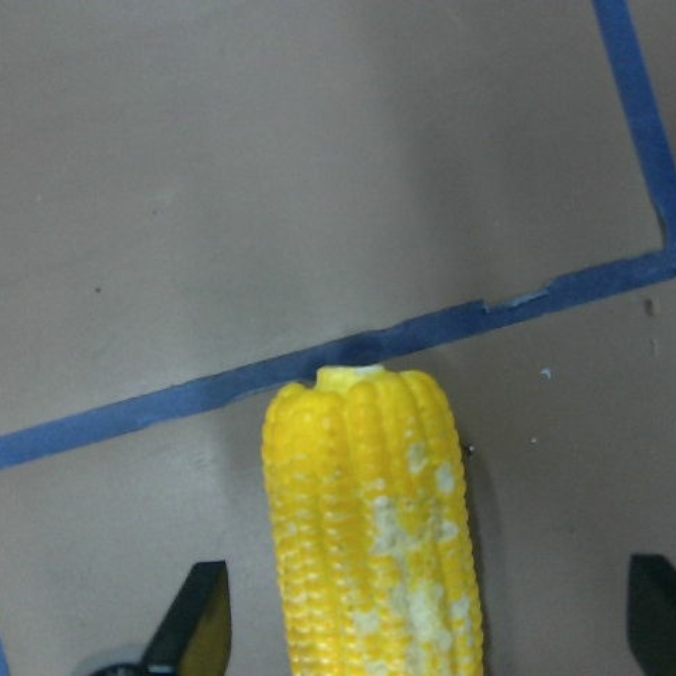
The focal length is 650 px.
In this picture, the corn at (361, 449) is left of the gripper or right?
left

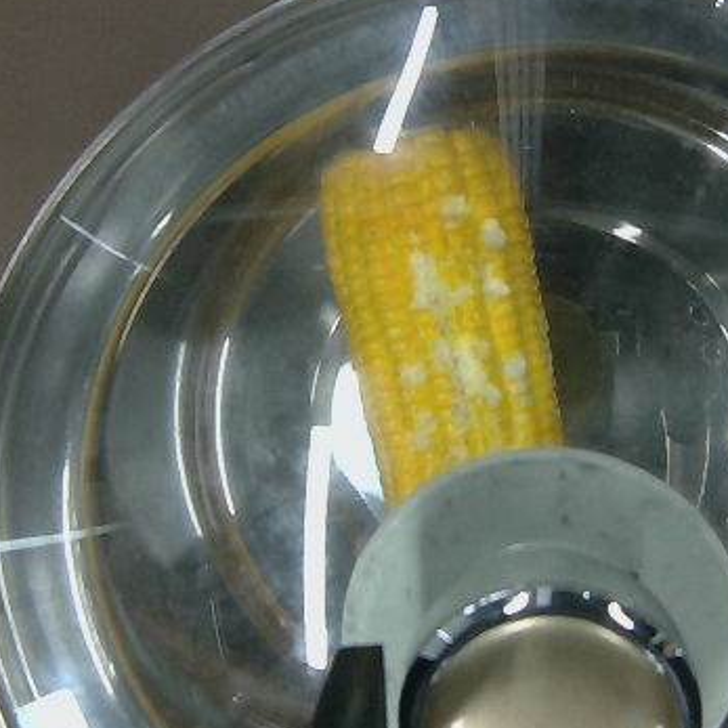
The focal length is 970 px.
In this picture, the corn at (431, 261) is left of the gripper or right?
left

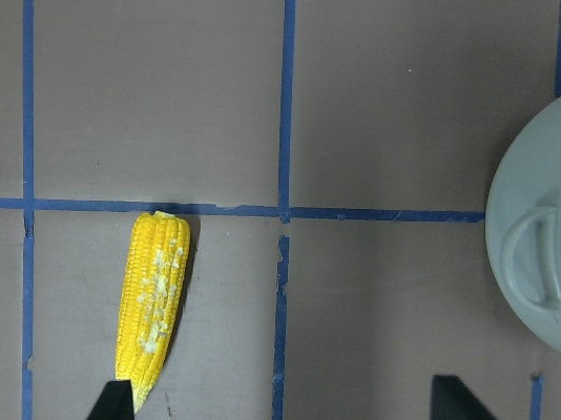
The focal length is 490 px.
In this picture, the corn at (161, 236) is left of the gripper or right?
left

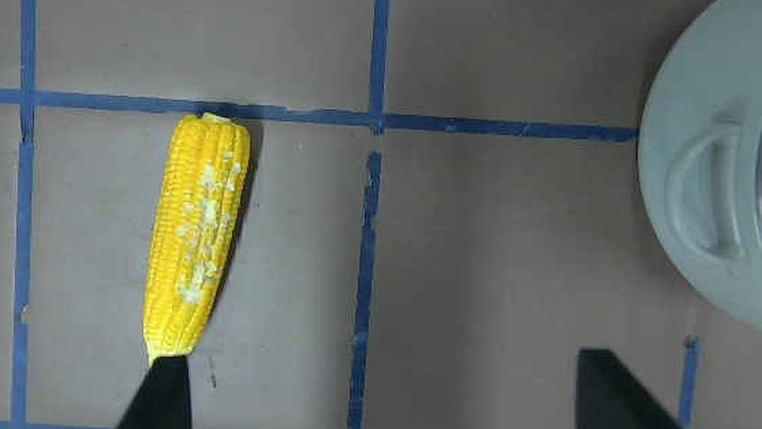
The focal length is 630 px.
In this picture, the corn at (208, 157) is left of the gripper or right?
left

